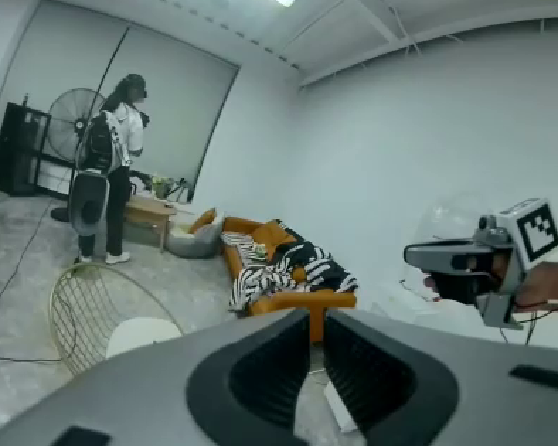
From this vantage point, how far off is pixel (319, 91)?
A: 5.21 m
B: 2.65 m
B: 2.65 m
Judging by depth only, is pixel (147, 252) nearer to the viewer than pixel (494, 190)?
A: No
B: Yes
A: No
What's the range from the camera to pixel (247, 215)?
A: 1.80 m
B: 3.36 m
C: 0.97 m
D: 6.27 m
B: 3.36 m
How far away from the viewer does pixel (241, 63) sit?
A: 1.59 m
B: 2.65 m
B: 2.65 m
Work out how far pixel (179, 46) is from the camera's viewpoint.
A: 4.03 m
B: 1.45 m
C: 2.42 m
C: 2.42 m
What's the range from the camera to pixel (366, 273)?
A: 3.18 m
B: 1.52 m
B: 1.52 m
